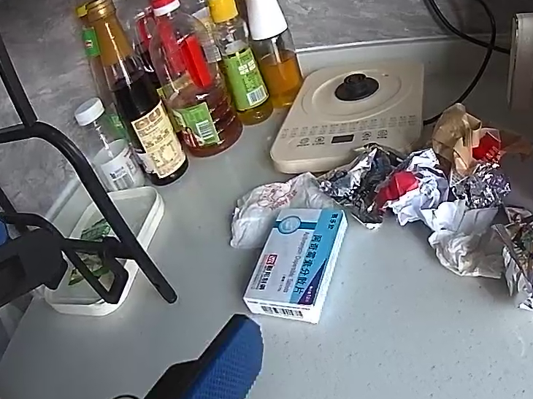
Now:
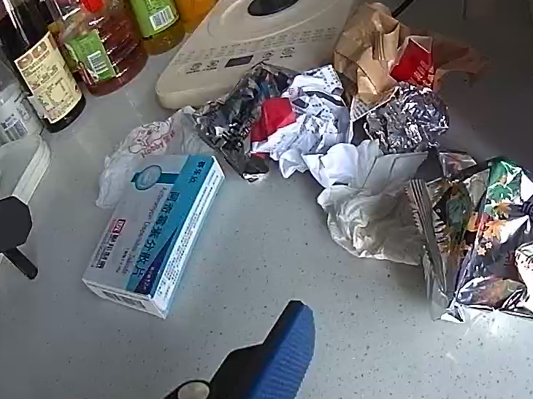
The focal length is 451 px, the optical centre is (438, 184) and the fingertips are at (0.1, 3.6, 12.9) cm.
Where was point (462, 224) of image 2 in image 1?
[532, 248]
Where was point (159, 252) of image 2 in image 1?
[314, 276]
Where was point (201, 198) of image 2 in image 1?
[338, 240]
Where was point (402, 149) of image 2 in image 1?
[481, 205]
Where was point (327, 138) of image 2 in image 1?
[435, 198]
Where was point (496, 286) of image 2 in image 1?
out of view
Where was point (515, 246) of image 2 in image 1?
out of view
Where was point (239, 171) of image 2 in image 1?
[362, 221]
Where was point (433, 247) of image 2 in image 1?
[517, 265]
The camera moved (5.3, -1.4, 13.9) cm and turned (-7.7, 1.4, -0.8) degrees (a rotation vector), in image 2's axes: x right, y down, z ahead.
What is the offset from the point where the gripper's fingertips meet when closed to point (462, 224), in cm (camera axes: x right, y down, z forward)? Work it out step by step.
Same point in image 1: (532, 248)
Lens distortion: too large to triangulate
Estimated depth ≈ 20.9 cm
Right of the camera = (x − centre x) × depth / focal length = (462 − 438) × 20.9 / 451 = 1.1 cm
Down from the camera = (y − centre y) × depth / focal length = (224 − 184) × 20.9 / 451 = 1.9 cm
From the fingertips = (right, down, depth) − fingertips = (1.1, 1.9, 20.9) − (0.1, 3.6, 12.9) = (1.0, -1.7, 8.0) cm
Would the fingertips close on that exact spot? no
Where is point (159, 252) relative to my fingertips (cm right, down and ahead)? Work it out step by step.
Same point in image 1: (314, 276)
Lens distortion: too large to triangulate
Estimated depth ≈ 23.1 cm
Right of the camera ≈ -16.8 cm
Down from the camera ≈ 4.1 cm
From the fingertips = (right, down, depth) − fingertips = (-16.8, 4.1, 23.1) − (0.1, 3.6, 12.9) = (-16.9, 0.5, 10.2) cm
Would the fingertips close on that exact spot? no
